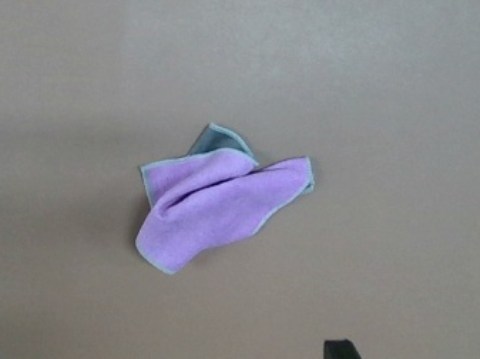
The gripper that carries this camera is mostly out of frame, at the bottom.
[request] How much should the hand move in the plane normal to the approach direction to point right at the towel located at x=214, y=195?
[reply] Right 30 mm; down 40 mm.
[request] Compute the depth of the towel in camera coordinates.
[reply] 582 mm.
